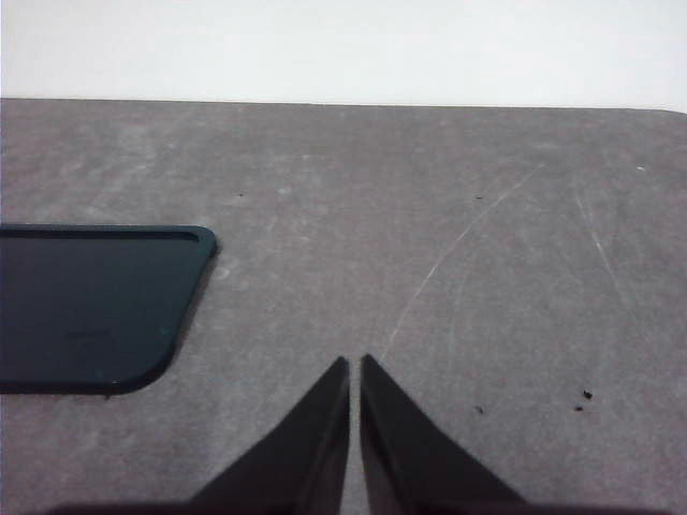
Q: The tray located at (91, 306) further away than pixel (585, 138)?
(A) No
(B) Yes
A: A
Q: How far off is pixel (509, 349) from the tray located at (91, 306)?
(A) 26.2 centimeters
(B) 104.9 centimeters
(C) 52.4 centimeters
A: A
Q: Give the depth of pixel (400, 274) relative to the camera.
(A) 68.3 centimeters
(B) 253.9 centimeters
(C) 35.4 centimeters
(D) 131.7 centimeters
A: C
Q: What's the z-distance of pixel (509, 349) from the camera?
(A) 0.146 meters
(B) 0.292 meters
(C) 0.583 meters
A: B
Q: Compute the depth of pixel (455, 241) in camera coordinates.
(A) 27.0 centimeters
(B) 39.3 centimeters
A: B
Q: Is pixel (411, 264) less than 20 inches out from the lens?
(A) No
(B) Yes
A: B
